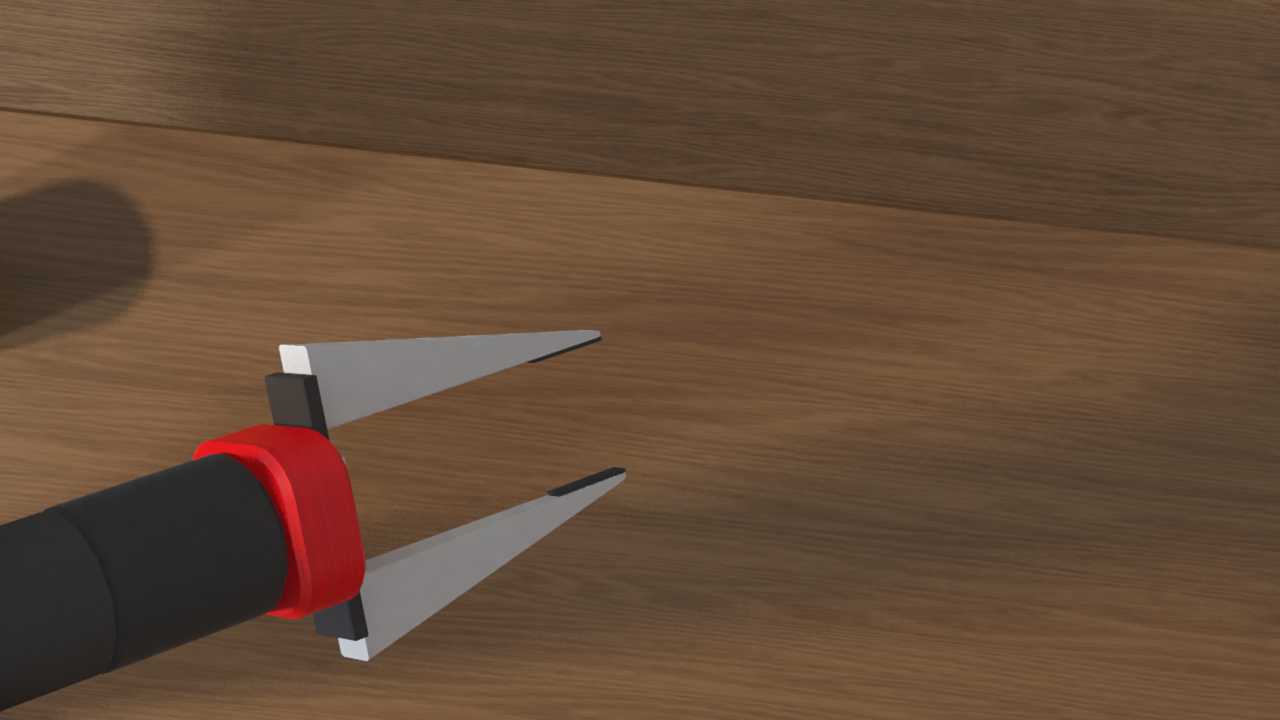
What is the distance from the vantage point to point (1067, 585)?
4.517 feet

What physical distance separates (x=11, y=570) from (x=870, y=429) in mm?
599

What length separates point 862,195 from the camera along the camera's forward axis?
2097 millimetres

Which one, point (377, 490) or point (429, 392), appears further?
point (377, 490)

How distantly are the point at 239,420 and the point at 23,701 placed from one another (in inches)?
20.21

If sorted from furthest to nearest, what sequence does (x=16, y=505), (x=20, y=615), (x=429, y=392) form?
1. (x=16, y=505)
2. (x=429, y=392)
3. (x=20, y=615)

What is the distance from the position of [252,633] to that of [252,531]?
0.487 m

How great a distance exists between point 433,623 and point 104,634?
1.681 ft

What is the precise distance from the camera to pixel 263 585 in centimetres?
90.5

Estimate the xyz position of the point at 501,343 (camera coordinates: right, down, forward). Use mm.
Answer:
(-46, -6, 985)

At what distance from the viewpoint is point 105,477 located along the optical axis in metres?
1.377

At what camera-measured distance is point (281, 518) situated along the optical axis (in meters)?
0.909

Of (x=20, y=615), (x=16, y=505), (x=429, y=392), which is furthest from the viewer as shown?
(x=16, y=505)

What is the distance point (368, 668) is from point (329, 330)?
0.523 feet

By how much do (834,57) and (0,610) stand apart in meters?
1.324

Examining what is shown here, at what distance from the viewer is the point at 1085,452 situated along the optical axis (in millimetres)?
1378

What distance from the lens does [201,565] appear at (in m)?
0.888

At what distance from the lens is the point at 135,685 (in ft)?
4.513

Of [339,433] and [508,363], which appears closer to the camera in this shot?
[508,363]

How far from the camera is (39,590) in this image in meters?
0.856

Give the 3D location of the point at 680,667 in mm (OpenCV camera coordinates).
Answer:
(19, 144, 1376)

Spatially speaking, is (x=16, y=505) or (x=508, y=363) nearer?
(x=508, y=363)

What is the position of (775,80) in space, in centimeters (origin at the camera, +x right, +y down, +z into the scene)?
(9.7, -20.0, 209.9)
